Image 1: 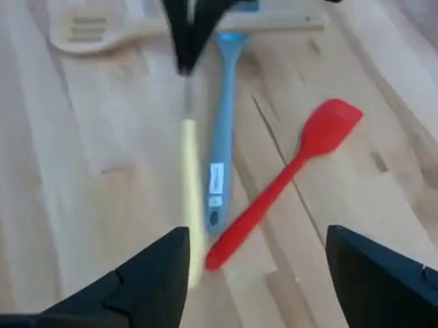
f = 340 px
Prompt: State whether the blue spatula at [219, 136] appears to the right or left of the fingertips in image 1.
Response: left

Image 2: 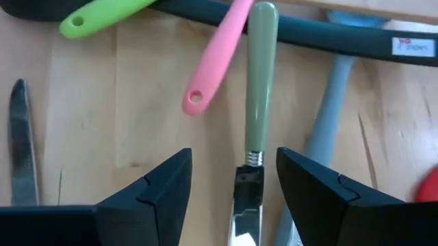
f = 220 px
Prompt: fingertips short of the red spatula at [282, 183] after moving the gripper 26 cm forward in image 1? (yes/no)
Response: No.

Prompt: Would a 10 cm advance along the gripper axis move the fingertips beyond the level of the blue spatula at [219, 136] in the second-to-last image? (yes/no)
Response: No.

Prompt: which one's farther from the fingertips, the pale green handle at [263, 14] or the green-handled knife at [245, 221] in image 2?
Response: pale green handle

